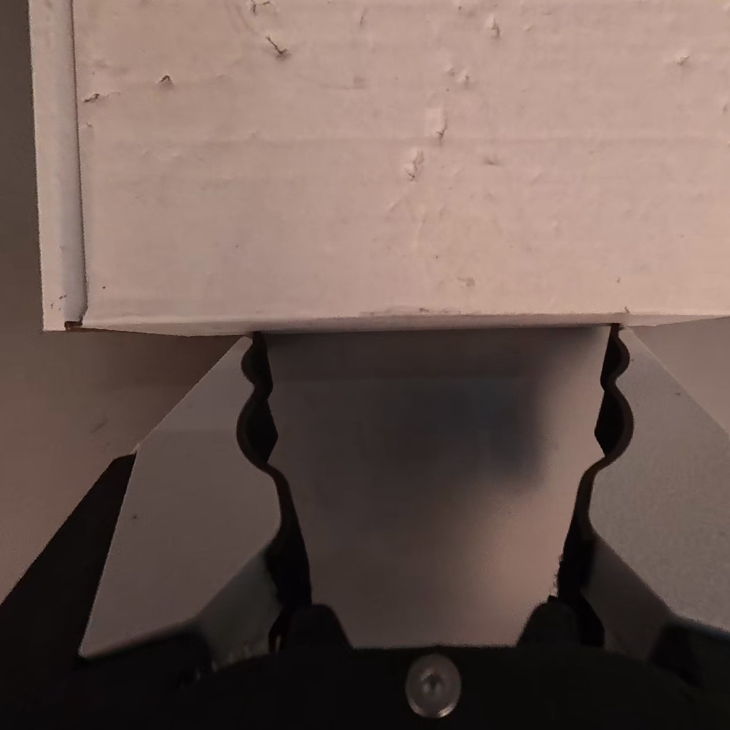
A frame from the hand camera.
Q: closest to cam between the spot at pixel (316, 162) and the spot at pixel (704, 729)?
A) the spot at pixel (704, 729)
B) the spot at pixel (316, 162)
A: A)
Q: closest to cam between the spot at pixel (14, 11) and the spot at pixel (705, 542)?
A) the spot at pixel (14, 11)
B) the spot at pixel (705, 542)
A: B)
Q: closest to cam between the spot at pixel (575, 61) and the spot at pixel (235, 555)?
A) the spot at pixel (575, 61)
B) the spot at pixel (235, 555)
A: B)
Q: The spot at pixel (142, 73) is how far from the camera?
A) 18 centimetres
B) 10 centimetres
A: B)
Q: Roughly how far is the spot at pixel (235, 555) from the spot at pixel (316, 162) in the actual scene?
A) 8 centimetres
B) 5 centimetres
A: A)
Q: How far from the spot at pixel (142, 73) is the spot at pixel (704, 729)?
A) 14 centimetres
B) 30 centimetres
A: A)
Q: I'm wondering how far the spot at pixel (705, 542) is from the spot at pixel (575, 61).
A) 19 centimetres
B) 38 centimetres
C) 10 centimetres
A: C)
